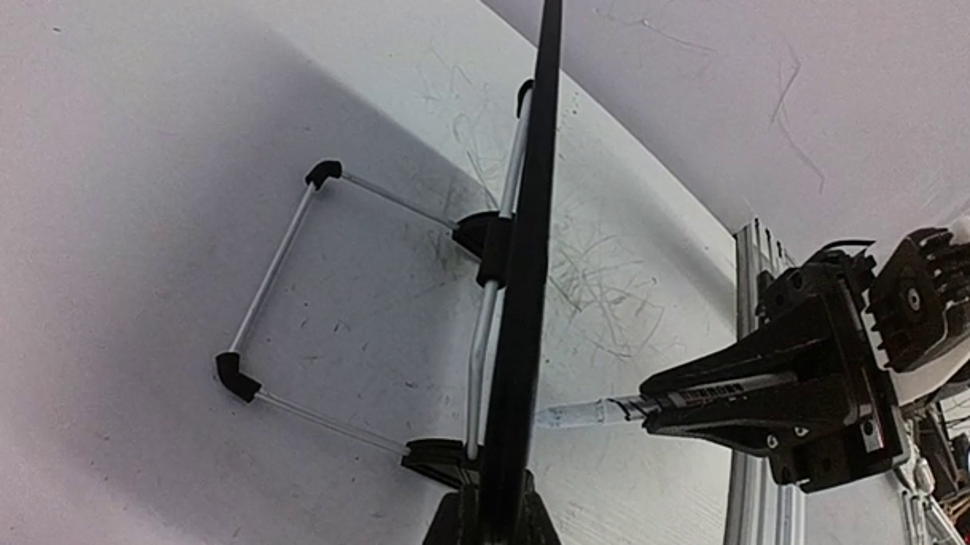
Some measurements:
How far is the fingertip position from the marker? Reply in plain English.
The marker sits 11.5 cm from the gripper's fingertips.
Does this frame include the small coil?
no
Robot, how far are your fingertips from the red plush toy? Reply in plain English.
No red plush toy in view, so I can't say.
